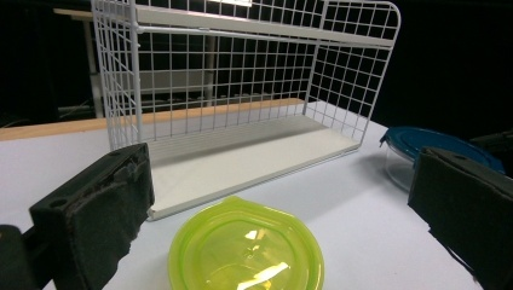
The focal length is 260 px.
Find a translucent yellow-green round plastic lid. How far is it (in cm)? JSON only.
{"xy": [246, 250], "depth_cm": 18.8}
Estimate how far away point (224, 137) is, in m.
0.444
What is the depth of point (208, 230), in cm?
19.8
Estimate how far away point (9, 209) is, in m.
0.264
